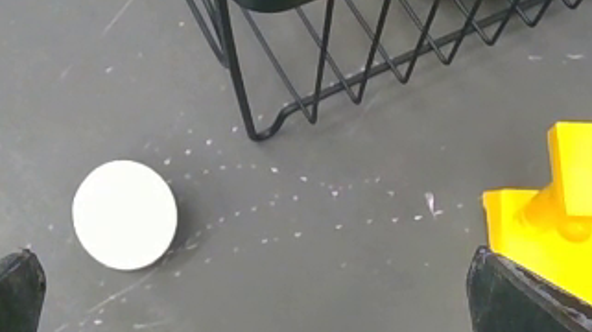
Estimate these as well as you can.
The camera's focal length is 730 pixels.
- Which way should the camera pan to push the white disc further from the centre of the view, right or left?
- right
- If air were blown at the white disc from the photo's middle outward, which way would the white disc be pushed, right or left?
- left
